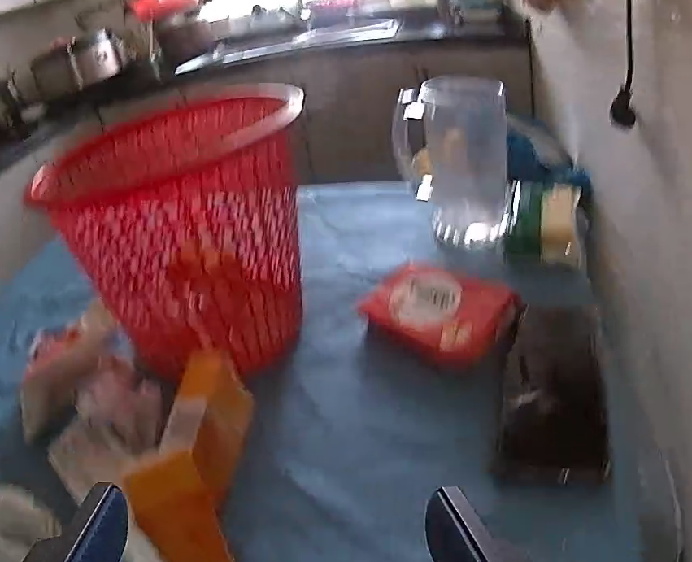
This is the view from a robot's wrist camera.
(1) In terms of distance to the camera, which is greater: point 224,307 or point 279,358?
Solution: Probably point 279,358.
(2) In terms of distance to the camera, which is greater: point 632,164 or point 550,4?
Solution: Probably point 550,4.
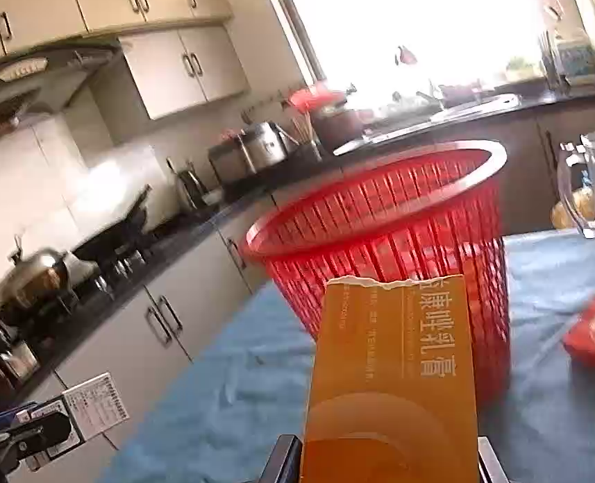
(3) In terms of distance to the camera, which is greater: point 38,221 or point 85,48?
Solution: Probably point 38,221.
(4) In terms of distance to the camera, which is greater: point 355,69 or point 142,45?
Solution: Probably point 355,69.
